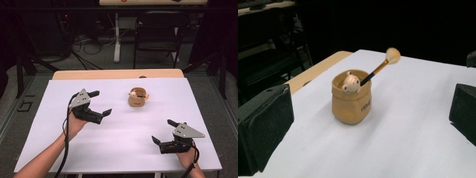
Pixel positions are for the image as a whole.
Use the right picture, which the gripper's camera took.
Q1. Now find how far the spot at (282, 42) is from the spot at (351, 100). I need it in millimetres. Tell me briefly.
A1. About 1673 mm apart.

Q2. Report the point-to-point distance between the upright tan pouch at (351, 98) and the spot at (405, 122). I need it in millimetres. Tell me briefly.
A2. ~118 mm

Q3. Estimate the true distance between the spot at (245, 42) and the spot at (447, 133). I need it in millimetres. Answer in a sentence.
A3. I'd say 1034 mm.

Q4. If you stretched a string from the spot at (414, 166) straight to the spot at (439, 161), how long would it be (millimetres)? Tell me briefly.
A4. Around 42 mm, point to point.

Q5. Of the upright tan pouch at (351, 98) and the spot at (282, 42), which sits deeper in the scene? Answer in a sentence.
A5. The spot at (282, 42) lies farther out.

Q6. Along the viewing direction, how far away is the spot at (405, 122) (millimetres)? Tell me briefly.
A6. Maybe 309 mm.

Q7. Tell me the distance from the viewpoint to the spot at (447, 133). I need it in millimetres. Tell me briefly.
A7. Estimated at 280 mm.

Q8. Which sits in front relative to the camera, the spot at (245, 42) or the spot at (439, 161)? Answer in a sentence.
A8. The spot at (439, 161) is nearer.

